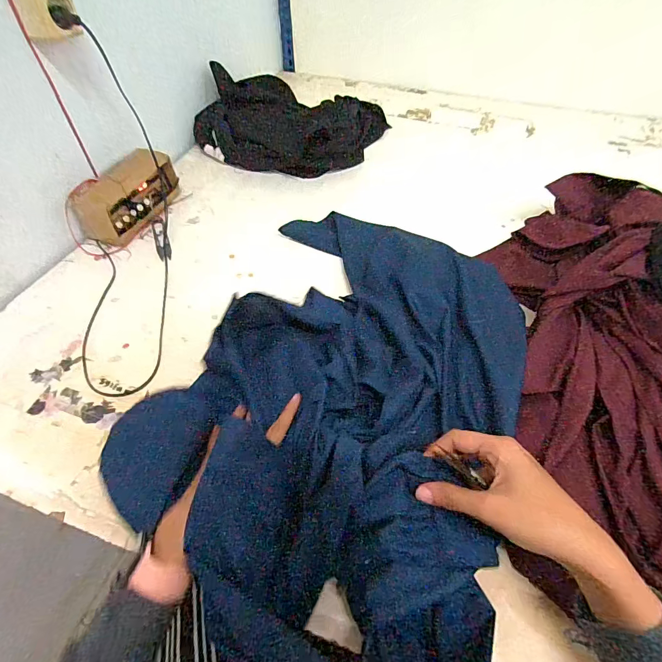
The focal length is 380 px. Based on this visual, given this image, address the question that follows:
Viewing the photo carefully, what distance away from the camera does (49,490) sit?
0.415m

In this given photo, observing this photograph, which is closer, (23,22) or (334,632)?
(334,632)

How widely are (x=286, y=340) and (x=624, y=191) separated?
56.0 centimetres

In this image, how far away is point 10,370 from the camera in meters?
0.497

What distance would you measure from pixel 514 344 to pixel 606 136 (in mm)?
744

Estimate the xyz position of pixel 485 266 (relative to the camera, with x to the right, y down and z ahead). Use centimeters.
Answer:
(23.1, -9.6, 57.1)

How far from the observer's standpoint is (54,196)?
59.3cm

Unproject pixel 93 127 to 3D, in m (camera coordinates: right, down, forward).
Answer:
(-0.386, -0.331, 0.619)

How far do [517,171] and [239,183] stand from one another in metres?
0.582

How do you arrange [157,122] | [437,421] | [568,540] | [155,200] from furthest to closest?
1. [157,122]
2. [155,200]
3. [437,421]
4. [568,540]

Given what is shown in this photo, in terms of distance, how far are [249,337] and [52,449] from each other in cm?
26.0

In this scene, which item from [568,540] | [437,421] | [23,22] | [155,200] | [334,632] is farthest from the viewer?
[155,200]

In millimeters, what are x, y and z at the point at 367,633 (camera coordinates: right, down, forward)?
(30, 249, 314)

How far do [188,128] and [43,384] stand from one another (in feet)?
2.032

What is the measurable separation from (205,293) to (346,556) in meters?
0.415

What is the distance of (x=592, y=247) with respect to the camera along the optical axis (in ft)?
1.769

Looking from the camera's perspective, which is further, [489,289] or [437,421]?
[489,289]

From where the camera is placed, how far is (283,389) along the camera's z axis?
1.442ft

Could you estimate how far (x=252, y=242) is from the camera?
0.668 meters

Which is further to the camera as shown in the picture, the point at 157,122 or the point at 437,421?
the point at 157,122

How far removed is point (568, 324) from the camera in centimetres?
47.3

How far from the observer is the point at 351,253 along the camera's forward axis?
625mm

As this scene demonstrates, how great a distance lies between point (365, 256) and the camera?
2.030ft
